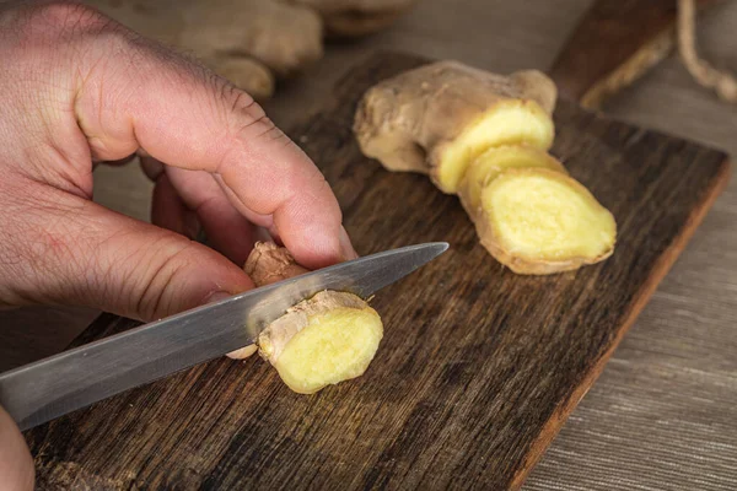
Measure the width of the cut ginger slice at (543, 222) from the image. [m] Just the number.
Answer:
0.040
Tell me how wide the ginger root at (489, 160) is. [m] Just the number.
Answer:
0.045
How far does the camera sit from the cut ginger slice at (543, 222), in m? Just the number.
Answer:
0.419
